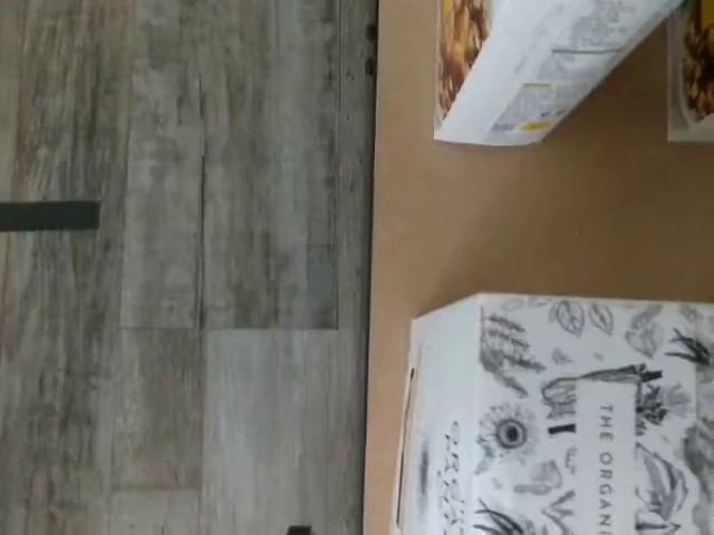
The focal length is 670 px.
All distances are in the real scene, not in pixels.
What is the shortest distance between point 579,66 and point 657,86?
0.14 m

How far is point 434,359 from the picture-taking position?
0.800 ft

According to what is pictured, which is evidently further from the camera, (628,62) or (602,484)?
(628,62)

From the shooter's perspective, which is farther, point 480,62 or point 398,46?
point 398,46

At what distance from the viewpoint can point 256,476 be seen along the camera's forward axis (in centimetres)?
41.3

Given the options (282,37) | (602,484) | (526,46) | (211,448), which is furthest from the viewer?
(282,37)

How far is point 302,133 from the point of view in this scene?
0.44m

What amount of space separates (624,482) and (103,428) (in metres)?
0.34

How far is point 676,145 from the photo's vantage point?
36.7cm

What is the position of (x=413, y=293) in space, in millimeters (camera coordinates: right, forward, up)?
(25, 355, -7)

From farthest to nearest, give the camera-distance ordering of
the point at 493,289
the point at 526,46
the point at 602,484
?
the point at 493,289 > the point at 526,46 > the point at 602,484

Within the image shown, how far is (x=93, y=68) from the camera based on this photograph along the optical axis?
43.7 cm

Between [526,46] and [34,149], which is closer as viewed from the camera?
[526,46]

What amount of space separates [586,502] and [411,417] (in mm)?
128

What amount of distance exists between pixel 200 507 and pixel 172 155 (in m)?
0.22

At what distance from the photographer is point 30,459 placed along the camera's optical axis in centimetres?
40.8

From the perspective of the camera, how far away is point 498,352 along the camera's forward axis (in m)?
0.17

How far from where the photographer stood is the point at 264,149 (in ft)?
1.43

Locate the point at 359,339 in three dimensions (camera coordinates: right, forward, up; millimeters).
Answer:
(-4, 426, -38)

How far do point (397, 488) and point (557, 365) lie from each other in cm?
18.8

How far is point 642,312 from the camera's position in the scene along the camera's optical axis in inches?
6.78

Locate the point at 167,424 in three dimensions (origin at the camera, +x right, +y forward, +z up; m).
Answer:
(-0.122, 0.414, -0.088)

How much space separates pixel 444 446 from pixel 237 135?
29.6cm
